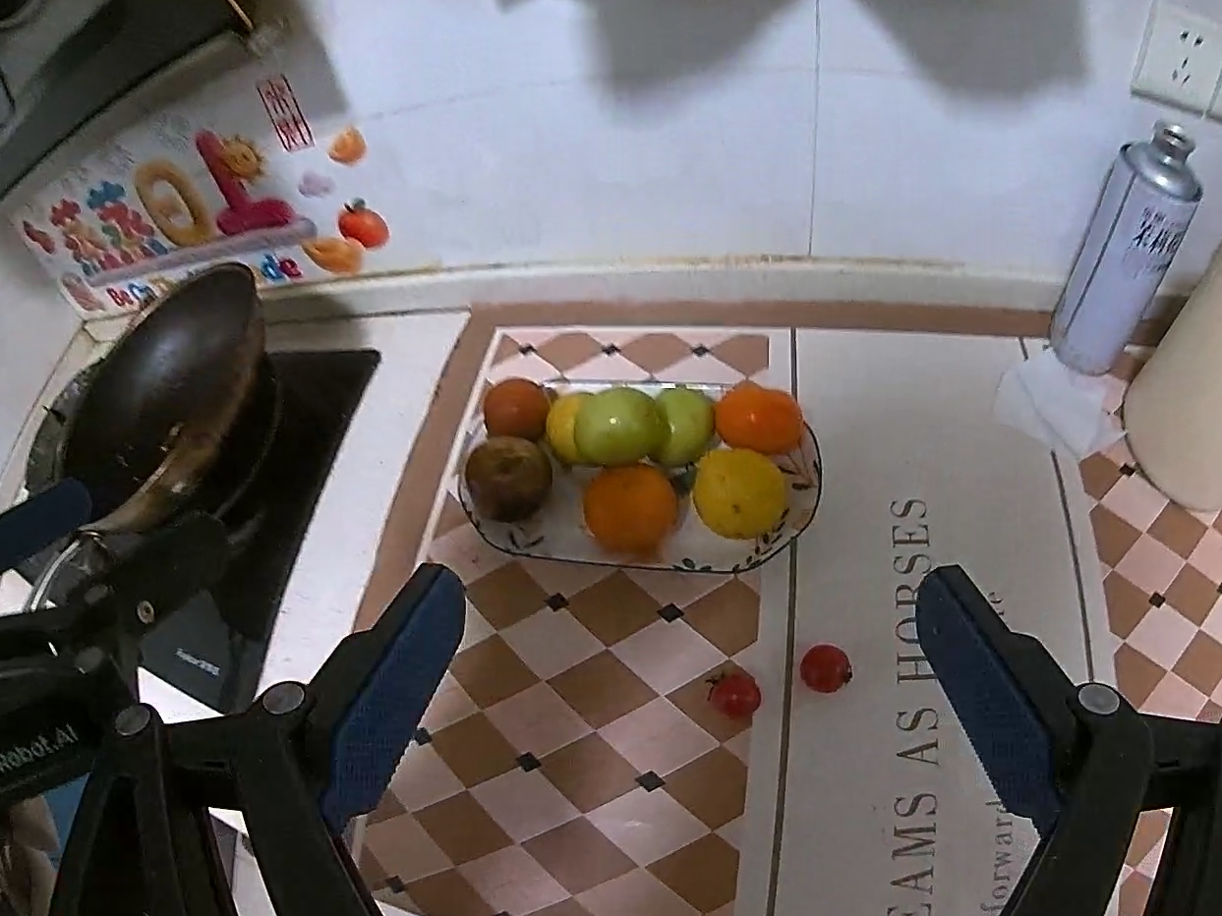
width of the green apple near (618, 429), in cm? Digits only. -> 5.9
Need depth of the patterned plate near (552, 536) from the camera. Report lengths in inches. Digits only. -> 17.1
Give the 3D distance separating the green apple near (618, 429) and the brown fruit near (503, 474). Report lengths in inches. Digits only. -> 3.6
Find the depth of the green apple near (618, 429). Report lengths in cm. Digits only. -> 39.4
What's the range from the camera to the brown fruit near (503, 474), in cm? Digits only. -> 40.9
